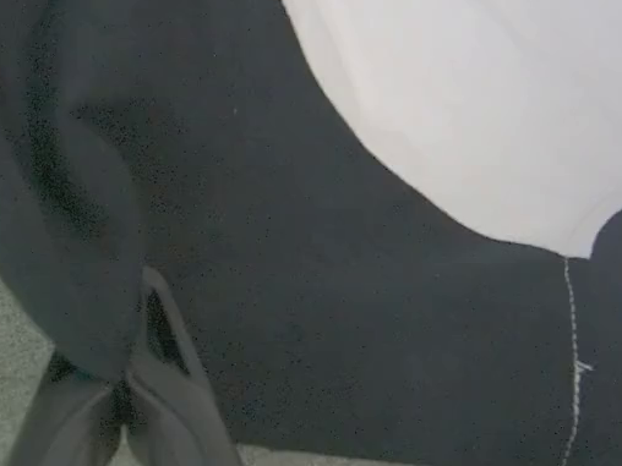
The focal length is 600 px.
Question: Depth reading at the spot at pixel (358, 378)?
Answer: 6.6 inches

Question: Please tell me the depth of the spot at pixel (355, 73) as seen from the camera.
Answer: 7.1 inches

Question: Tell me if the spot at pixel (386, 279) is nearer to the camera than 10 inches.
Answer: yep

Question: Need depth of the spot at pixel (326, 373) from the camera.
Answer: 6.4 inches

